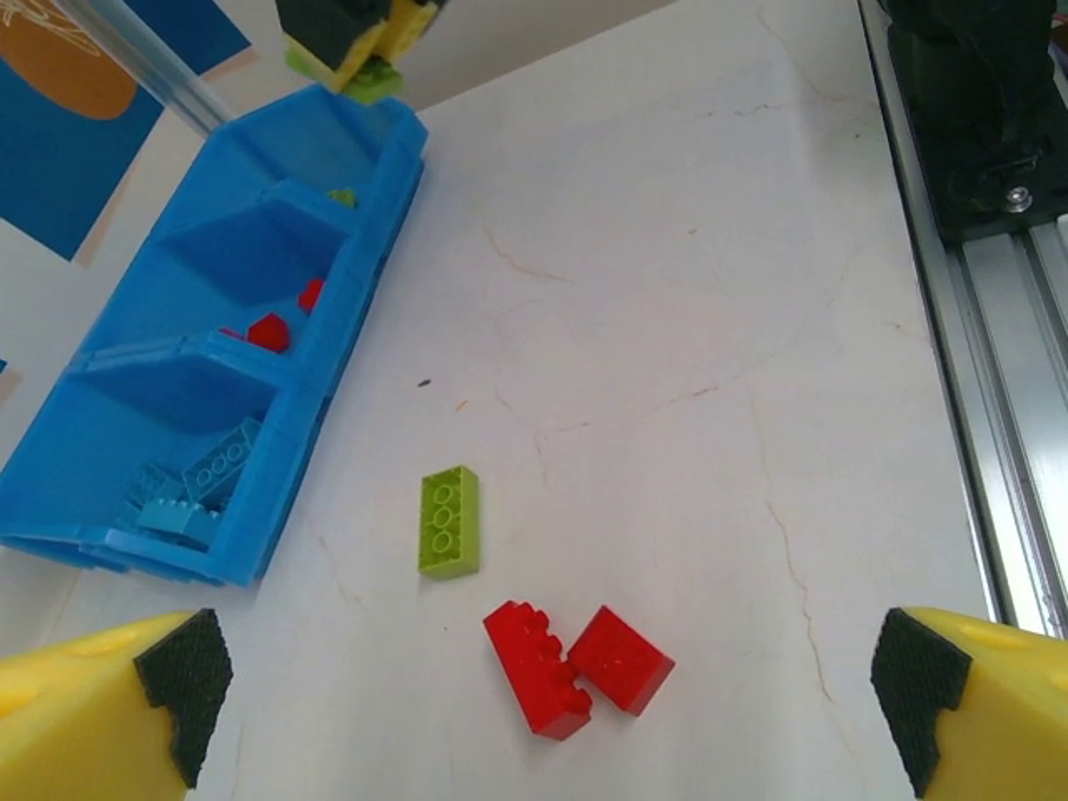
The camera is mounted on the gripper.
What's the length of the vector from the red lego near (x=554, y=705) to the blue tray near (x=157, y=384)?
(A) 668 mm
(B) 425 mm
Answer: (B) 425 mm
